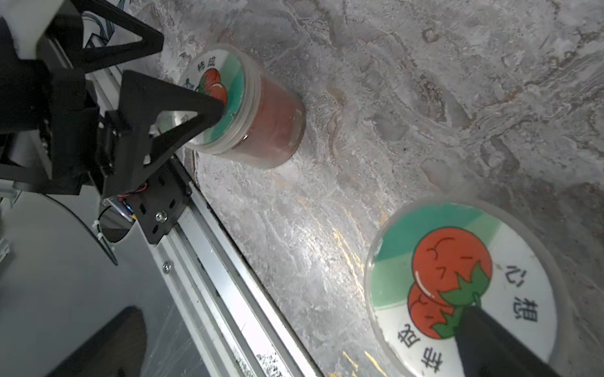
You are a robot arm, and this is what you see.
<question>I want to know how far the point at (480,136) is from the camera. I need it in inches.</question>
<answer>~9.0 inches</answer>
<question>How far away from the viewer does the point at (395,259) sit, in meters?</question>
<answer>~0.166 meters</answer>
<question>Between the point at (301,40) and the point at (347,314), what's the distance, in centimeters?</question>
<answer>~23.9 centimeters</answer>
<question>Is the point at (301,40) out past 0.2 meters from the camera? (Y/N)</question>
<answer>Y</answer>
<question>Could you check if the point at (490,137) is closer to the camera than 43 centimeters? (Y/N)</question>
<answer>Y</answer>
